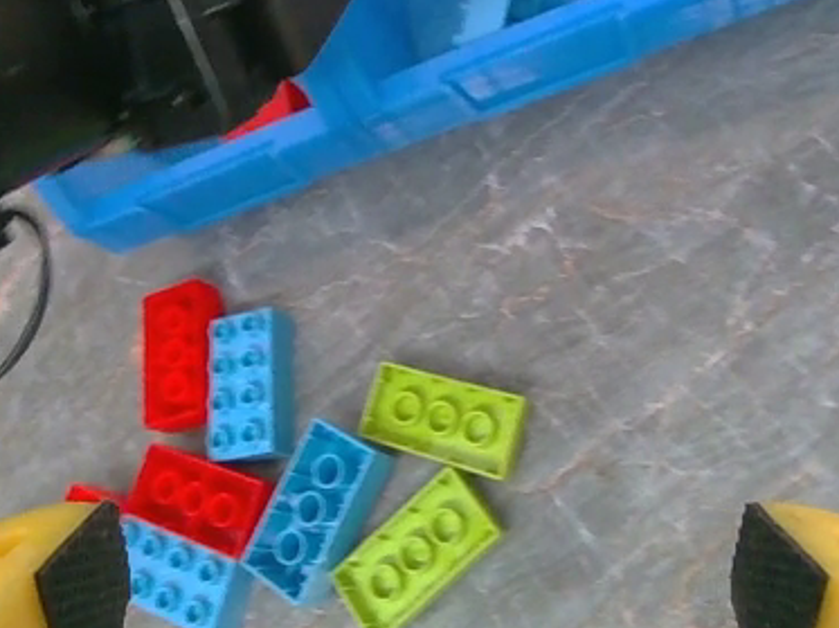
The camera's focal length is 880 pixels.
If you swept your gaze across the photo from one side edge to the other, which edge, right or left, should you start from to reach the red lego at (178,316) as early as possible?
left
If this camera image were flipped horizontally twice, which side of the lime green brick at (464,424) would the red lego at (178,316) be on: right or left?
left
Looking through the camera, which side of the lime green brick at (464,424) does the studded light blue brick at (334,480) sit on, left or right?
left
